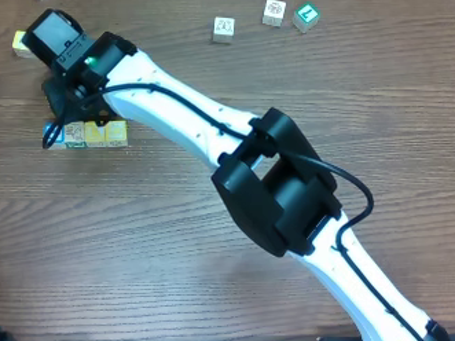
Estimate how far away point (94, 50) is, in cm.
69.3
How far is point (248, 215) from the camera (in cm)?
56.4
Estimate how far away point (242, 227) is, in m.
0.620
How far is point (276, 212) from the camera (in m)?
0.572
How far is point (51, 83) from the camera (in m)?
0.848
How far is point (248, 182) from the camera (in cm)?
55.1
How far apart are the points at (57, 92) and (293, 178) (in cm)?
38.1
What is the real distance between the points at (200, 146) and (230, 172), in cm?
4.8
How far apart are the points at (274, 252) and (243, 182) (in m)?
0.100
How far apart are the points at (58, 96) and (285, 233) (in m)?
0.395
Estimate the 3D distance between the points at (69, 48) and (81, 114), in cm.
14.2
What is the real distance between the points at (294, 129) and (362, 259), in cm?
16.7
